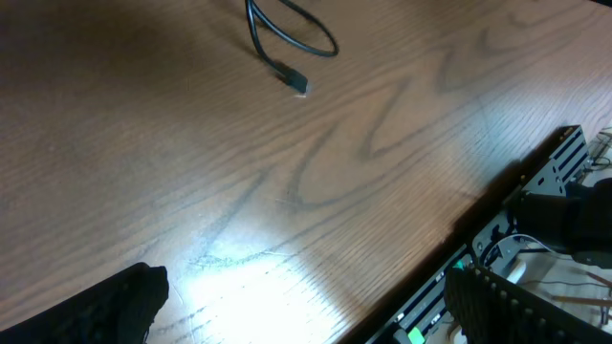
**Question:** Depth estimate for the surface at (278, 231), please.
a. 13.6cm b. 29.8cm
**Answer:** b.

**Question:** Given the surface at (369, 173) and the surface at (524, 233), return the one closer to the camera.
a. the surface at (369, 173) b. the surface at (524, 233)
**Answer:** a.

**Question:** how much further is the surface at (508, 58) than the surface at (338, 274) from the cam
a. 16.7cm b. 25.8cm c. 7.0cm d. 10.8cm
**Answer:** d.

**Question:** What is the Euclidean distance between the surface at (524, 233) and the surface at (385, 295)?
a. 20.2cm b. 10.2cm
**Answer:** a.

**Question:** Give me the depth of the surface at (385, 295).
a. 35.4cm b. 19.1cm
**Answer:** a.

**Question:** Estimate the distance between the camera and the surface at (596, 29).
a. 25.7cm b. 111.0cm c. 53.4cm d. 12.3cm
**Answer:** c.

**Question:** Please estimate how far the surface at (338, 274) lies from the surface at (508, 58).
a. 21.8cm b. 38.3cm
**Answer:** b.

